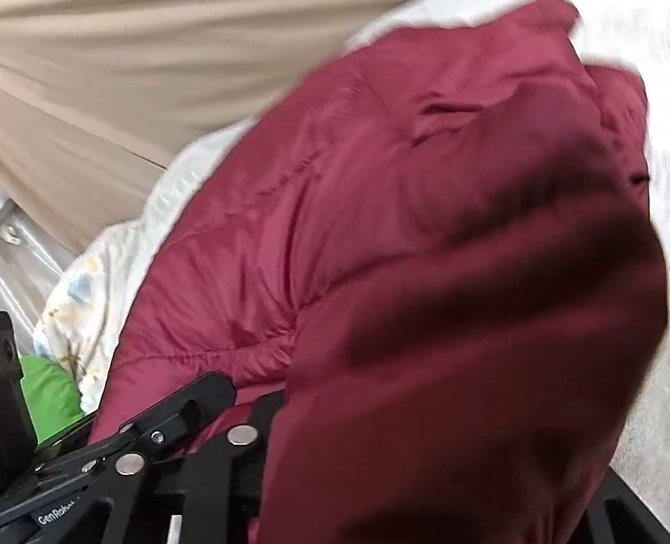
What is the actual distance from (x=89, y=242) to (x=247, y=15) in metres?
0.690

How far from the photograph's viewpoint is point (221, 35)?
0.467m

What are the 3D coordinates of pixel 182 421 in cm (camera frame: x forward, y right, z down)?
(10.5, -4.8, 4.7)

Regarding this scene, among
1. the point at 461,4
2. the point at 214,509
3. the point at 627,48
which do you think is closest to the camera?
the point at 214,509

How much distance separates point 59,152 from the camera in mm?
623

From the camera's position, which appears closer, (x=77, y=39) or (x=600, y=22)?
(x=600, y=22)

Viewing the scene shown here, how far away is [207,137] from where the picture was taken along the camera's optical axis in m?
0.644

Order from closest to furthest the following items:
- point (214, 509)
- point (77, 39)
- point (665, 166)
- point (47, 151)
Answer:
point (214, 509), point (665, 166), point (77, 39), point (47, 151)

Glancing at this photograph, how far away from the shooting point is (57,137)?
23.22 inches

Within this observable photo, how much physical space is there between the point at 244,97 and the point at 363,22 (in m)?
0.237

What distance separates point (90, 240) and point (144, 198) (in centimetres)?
21.5

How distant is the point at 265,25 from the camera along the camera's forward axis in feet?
1.504

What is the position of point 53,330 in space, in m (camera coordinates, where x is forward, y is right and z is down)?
(0.615, -0.589, 0.121)

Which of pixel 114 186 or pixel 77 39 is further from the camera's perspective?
pixel 114 186

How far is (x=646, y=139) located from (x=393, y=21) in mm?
402

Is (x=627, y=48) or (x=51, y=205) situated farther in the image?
(x=51, y=205)

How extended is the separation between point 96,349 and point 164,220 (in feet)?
1.009

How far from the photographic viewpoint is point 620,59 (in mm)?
186

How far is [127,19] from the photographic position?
1.366 ft

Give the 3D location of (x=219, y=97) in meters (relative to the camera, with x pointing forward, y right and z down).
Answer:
(0.575, -0.202, -0.299)

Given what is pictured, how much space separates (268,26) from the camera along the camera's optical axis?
1.514 ft

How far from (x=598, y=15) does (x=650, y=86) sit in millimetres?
130

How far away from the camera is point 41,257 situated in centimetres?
70.2
